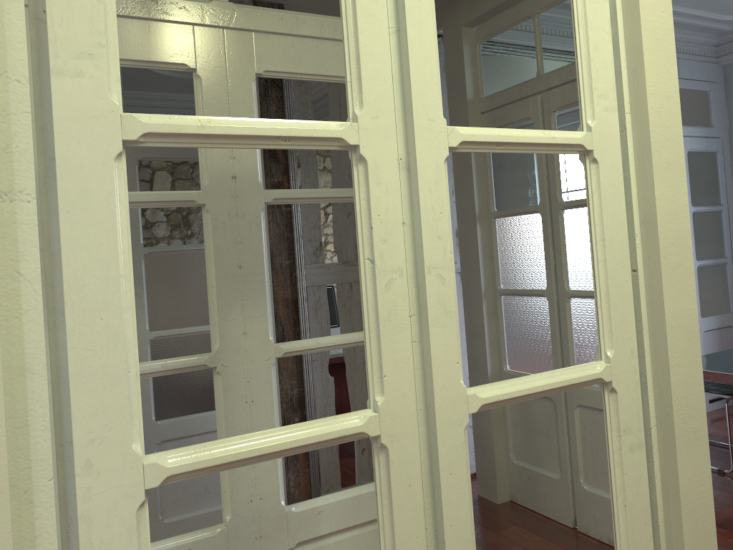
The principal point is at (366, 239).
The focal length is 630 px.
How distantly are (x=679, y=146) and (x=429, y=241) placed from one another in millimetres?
612

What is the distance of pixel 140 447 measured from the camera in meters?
0.79

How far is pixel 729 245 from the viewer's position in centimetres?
520

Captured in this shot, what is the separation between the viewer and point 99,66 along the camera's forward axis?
786mm

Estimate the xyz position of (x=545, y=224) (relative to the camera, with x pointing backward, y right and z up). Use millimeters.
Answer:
(-3186, 901, 76)

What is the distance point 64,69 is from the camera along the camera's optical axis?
0.77 metres

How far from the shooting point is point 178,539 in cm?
163

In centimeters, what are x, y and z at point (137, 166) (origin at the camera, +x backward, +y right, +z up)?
(-308, -111, 35)

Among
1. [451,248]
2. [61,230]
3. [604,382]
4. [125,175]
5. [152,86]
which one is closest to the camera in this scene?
[61,230]

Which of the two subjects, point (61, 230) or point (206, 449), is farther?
point (206, 449)

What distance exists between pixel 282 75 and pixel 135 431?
1.27m

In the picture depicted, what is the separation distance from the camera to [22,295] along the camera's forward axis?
734mm

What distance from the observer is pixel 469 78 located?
3.57 meters

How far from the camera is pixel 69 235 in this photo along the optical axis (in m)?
0.76

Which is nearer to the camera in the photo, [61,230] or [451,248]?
[61,230]

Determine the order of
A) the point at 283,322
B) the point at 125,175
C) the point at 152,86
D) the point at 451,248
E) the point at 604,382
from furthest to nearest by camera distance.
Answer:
the point at 283,322 > the point at 152,86 > the point at 604,382 > the point at 451,248 > the point at 125,175

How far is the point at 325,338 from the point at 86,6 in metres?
1.25

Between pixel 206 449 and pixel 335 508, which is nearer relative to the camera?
pixel 206 449

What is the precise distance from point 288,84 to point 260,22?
5.57 ft

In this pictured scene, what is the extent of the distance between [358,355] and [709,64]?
389cm

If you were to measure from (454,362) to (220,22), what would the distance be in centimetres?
120

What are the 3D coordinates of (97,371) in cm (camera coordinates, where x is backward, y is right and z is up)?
(-77, -33, -16)

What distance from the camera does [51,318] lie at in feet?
2.52
